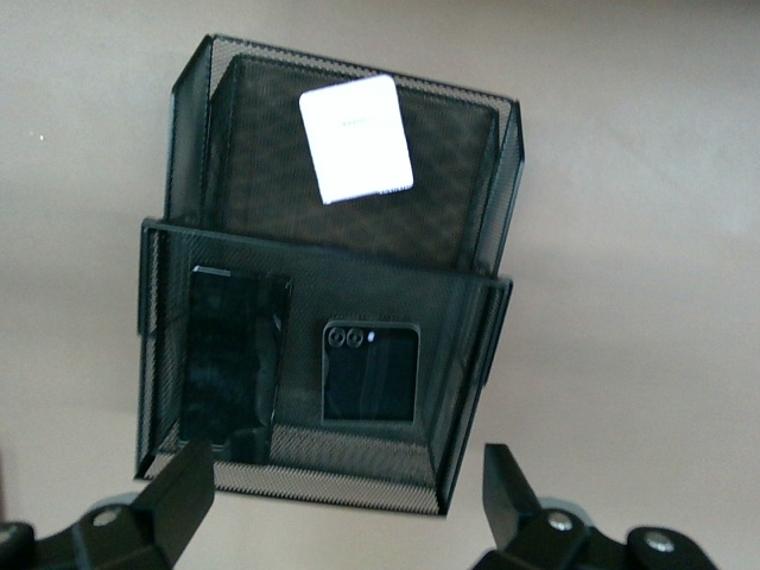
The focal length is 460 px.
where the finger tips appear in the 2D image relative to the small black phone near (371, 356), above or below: below
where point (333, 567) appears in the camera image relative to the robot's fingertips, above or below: below
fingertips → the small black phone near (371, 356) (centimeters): 17.4
